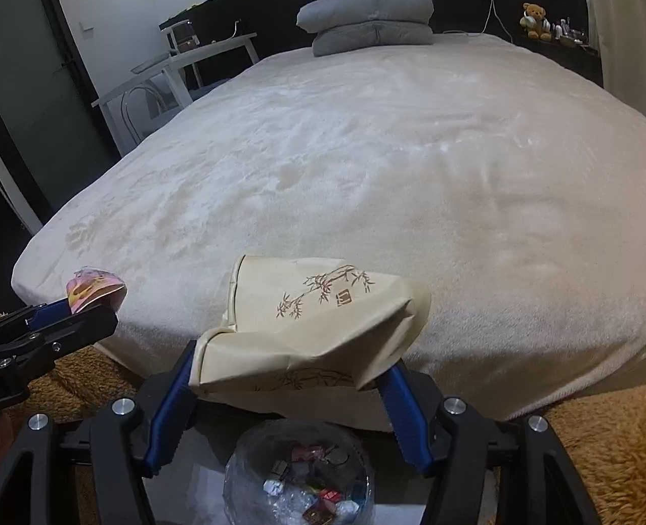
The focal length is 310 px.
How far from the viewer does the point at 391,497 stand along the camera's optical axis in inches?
17.70

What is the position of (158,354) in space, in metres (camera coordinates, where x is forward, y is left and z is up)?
(0.293, 0.177, -0.101)

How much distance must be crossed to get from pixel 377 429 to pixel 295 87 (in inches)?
30.99

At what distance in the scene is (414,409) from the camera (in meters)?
0.079

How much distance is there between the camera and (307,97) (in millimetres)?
574

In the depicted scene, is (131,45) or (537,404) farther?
(131,45)

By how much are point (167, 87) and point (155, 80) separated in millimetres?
102

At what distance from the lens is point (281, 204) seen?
306 mm

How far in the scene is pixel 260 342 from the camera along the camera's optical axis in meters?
0.101

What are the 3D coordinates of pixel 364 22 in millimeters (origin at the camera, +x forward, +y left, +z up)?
(1155, -241, 1146)

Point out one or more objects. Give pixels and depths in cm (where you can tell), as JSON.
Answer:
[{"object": "pink packet", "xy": [93, 289], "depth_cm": 13.6}, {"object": "clear bag", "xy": [298, 489]}, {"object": "cream blanket", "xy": [392, 160], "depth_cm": 31.5}]

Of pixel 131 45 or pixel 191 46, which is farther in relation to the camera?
pixel 131 45

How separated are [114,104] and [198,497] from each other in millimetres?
1753

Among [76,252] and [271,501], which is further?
[271,501]

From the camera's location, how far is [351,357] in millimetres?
100

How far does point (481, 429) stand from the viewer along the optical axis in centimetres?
6.7

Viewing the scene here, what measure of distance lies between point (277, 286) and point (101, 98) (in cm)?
165.2

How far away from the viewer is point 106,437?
54 millimetres
